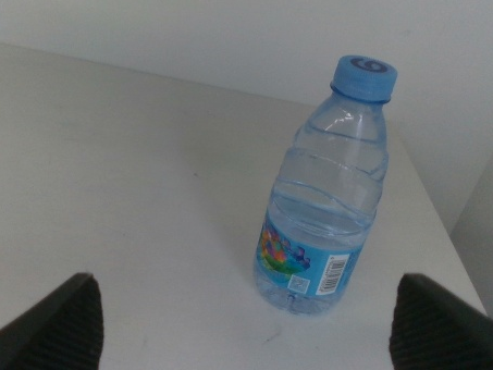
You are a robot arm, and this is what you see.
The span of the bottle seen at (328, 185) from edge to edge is 2.3 inches.
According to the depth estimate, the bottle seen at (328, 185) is 10.5 inches from the camera.
